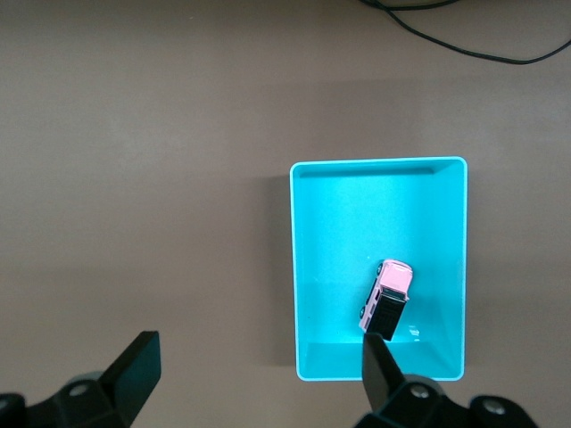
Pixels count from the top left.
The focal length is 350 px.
<question>I'm wondering how far the jeep at (388, 294) is from the bin at (298, 267). (Unit: cm) Number only.</question>
<answer>14</answer>
<question>What depth does the camera see the bin at (298, 267) at, in cm? Number only.</question>
<answer>50</answer>
<question>Find the distance between the jeep at (388, 294) and the camera. (Unit: cm) Number only.</question>
<answer>51</answer>
<question>Kindly provide the distance between point (260, 398) and point (536, 198). (Unit: cm) Number only.</question>
<answer>54</answer>
<question>Checking: how far is point (143, 130) from my camera right now, in cm? Number only.</question>
<answer>56</answer>
<question>How far apart are point (172, 75) and point (433, 73) in real space, point to point, in cm? Number only.</question>
<answer>40</answer>
<question>How far from the camera would you say point (433, 73) is, in cm? Number only.</question>
<answer>52</answer>
